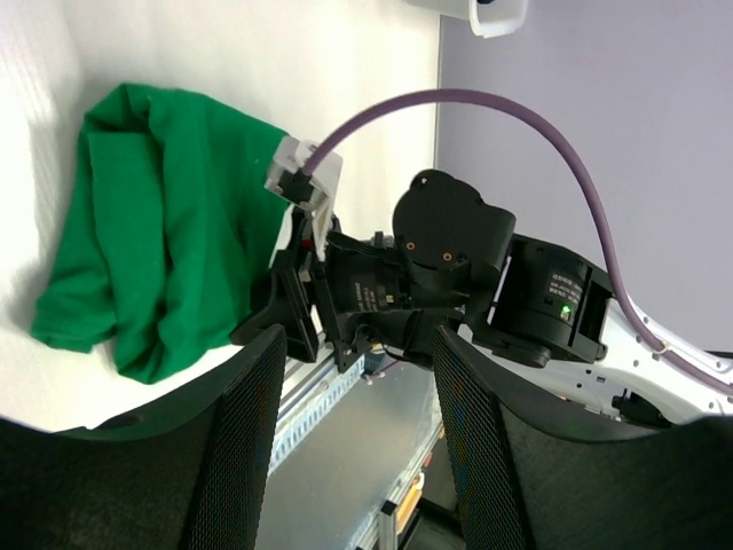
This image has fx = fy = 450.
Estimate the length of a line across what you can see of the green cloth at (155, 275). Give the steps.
Physical size: about 20.8 cm
Endpoints: (130, 377), (201, 96)
Size in pixels = sqrt((201 - 130)^2 + (377 - 96)^2) = 290 px
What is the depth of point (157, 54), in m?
0.305
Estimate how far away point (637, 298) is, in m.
0.771
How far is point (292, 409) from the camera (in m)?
0.547
